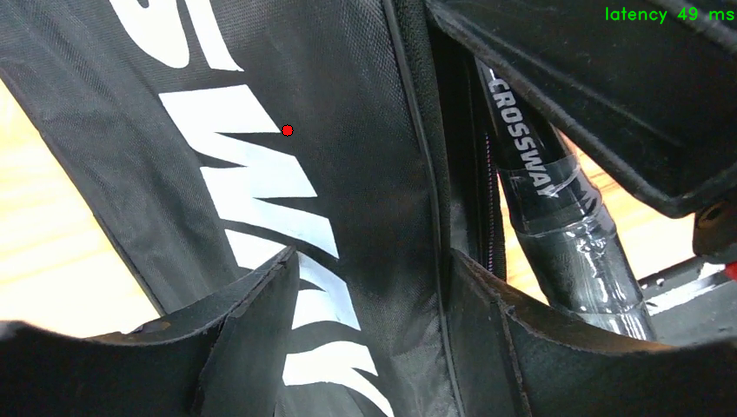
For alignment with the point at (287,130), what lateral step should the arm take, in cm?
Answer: left: 2.7cm
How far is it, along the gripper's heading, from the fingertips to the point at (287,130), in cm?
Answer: 1.5cm
